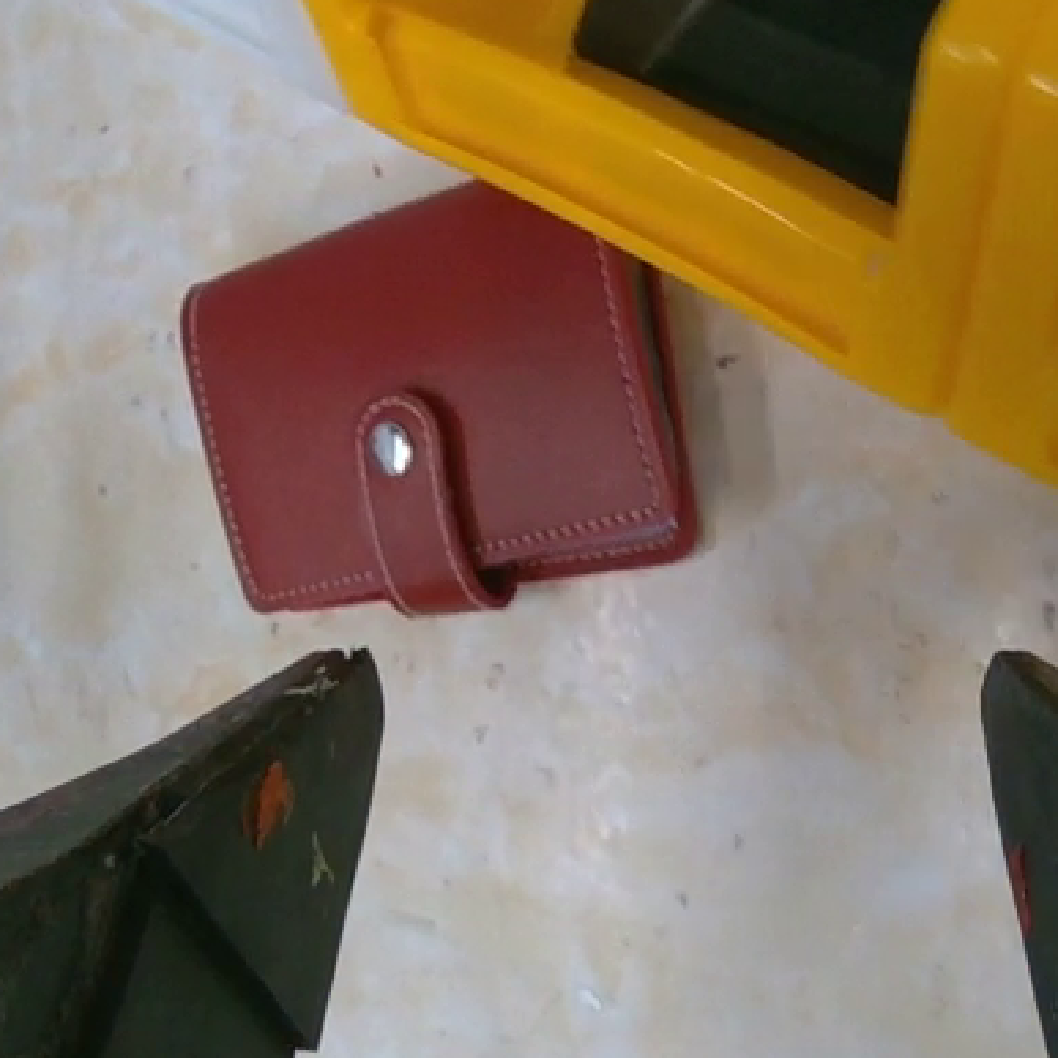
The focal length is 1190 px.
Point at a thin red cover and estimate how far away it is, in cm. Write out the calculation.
Location: (466, 315)
Opposite edges: (391, 213), (488, 602)
Span in the image = √((488 - 391)² + (602 - 213)²) = 401 px
Real span ≈ 7.7 cm
Depth = focal length · real span / span in the image = 1190 · 7.7 / 401 = 22.9 cm
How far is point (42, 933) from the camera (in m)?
0.073
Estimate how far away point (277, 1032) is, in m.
0.113
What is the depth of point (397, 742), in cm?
26.0
